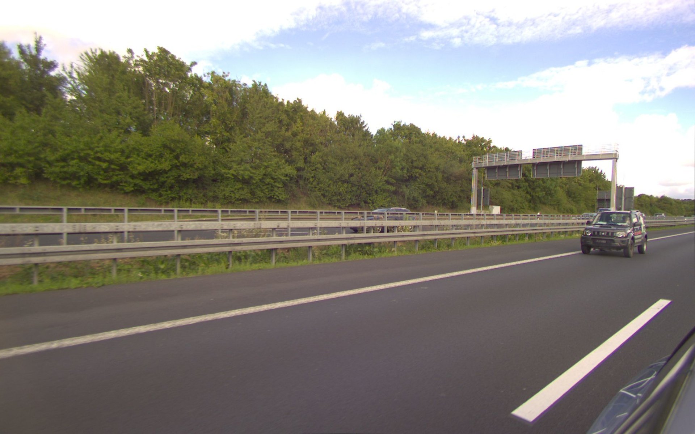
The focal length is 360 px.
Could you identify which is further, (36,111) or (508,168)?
(508,168)

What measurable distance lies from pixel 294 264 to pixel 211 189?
2223cm

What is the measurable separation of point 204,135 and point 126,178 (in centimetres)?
1022

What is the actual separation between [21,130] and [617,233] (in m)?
33.0

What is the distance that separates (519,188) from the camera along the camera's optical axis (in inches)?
2755

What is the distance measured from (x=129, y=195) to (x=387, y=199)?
1062 inches

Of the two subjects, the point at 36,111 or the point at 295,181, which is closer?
the point at 36,111

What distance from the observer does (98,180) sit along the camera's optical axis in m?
25.3

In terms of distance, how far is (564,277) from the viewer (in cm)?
840

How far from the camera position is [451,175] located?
5227 cm

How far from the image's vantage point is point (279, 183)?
109 feet

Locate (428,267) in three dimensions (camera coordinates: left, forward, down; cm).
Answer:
(-232, 970, 143)

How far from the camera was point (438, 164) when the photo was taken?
46.6 metres

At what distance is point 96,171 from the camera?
2479cm

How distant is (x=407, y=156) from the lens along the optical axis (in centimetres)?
4660

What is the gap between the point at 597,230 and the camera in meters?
13.8

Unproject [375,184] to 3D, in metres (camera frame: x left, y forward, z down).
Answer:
(-3.65, 40.78, -3.06)

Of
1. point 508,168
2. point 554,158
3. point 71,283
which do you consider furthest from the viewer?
point 508,168

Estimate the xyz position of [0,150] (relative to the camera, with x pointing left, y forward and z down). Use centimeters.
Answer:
(2159, 2264, -375)

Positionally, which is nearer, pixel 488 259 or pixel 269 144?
pixel 488 259

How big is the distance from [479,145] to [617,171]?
87.0 ft

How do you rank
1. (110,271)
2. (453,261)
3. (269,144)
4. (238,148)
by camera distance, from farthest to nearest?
(269,144), (238,148), (453,261), (110,271)

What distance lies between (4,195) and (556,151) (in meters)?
51.3
